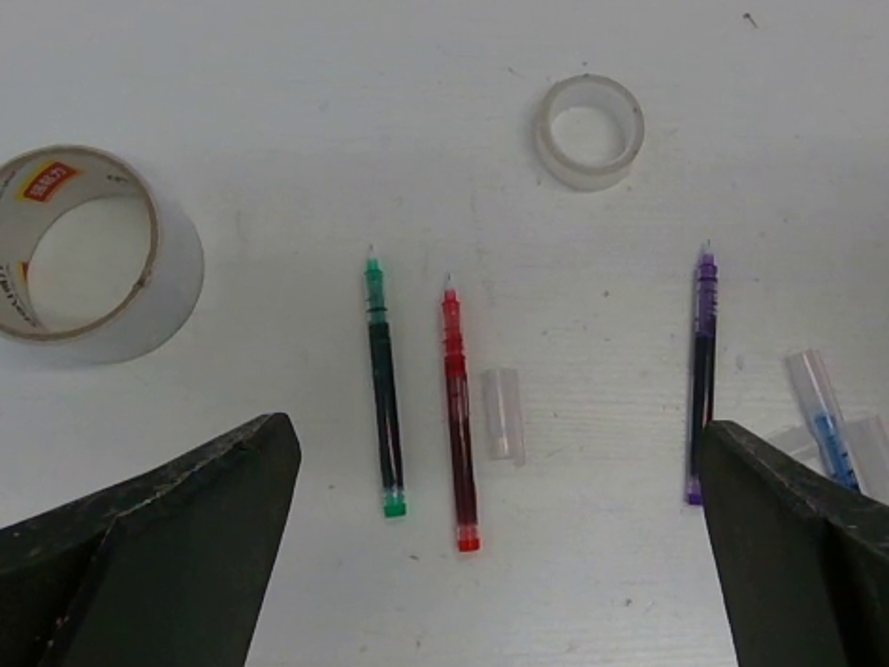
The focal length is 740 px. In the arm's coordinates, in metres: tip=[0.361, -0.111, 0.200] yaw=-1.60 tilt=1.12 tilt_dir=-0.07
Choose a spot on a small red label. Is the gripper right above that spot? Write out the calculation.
Small red label: at (49, 179)
Where the gripper would land: (480, 486)
Offset right in the image ≈ -0.188 m
Offset up in the image ≈ 0.127 m
Image right, in the arm's axes = (cos(yaw), sin(yaw)) = (cos(-1.60), sin(-1.60)) = (-0.029, -1.000)
Image up, in the arm's axes = (-sin(yaw), cos(yaw)) = (1.000, -0.029)
Move = offset right × image right + offset up × image up = -0.188 × (-0.029, -1.000) + 0.127 × (1.000, -0.029) = (0.132, 0.184) m
Target = tip + move = (0.361, -0.111) + (0.132, 0.184) = (0.493, 0.073) m
Distance to move = √(0.132² + 0.184²) = 0.226 m
Lined up (within 0.02 m)? 0.226 ≥ 0.02, so no
